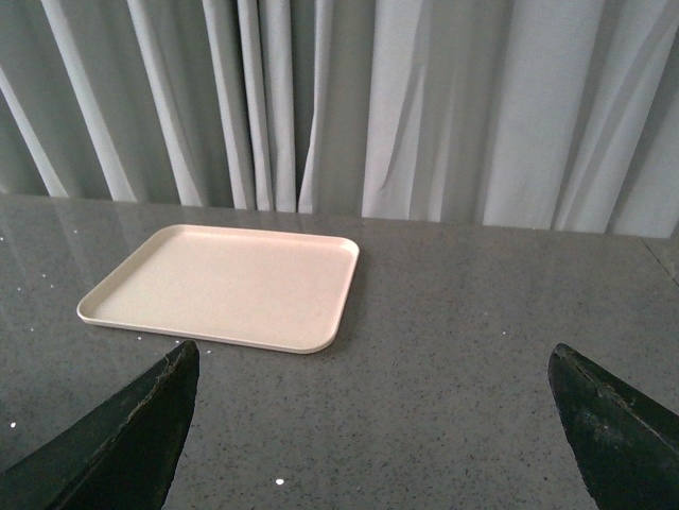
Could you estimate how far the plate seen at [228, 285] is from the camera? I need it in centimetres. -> Approximately 53.4 cm.
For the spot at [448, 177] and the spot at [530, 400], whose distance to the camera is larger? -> The spot at [448, 177].
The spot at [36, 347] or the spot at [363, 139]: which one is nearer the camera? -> The spot at [36, 347].
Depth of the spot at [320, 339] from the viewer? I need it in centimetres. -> Approximately 44.9 cm.
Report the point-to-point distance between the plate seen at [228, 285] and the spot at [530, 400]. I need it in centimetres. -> Approximately 36.2 cm.
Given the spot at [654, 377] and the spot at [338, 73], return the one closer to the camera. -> The spot at [654, 377].
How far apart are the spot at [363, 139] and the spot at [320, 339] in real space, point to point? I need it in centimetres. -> Approximately 33.0 cm.
